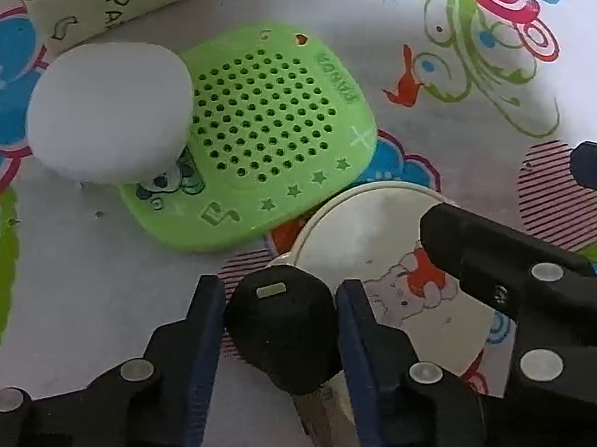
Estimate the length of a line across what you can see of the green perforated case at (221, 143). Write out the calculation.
Physical size ≈ 9.1 cm
Endpoints: (120, 195), (352, 77)
Size in the image = sqrt((352 - 120)^2 + (195 - 77)^2) = 260 px
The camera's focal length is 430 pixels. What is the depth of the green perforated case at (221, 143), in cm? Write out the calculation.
Distance = focal length * physical size / size in the image = 430 * 9.1 / 260 = 15.1 cm
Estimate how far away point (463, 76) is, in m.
0.172
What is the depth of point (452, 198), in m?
0.153
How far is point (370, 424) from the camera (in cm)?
7.0
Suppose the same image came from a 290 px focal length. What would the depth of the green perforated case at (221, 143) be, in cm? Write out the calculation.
Distance = focal length * physical size / size in the image = 290 * 9.1 / 260 = 10.2 cm
